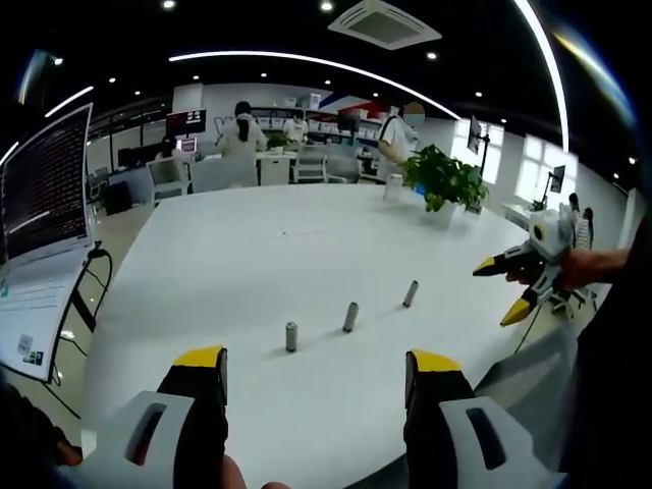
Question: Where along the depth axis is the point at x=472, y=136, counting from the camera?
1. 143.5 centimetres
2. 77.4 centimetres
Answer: 1. 143.5 centimetres

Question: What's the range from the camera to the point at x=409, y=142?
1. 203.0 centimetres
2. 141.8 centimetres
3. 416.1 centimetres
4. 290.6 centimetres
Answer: 2. 141.8 centimetres

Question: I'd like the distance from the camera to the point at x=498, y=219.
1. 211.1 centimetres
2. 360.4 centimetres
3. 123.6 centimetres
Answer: 3. 123.6 centimetres

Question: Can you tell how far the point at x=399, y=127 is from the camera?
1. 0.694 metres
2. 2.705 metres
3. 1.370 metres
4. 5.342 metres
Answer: 3. 1.370 metres

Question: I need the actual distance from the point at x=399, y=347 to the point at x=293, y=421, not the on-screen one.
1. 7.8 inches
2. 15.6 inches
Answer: 1. 7.8 inches

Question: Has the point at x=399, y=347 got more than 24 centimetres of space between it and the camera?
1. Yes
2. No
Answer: 1. Yes

